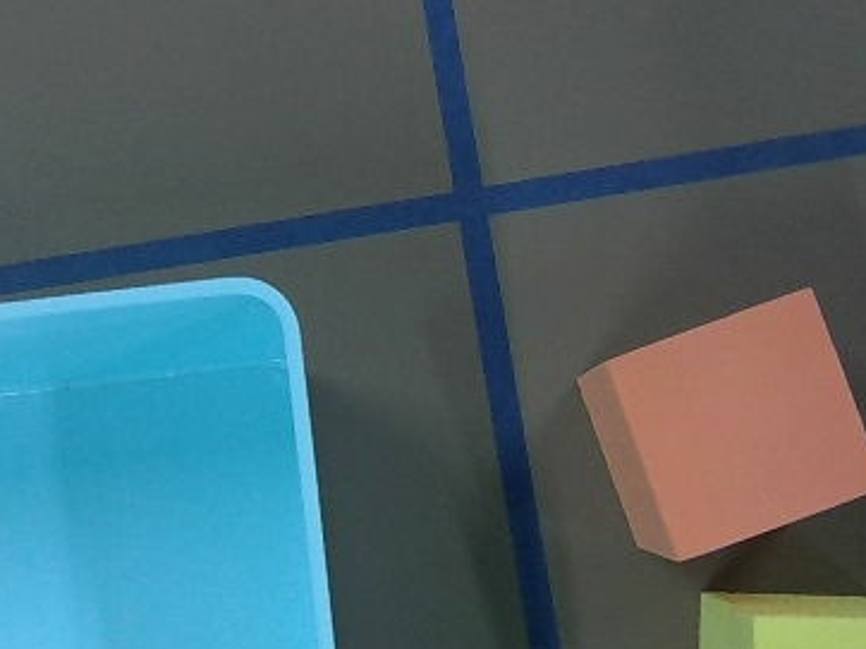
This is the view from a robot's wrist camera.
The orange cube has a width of 0.08 meters.
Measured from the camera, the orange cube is 0.32 meters away.
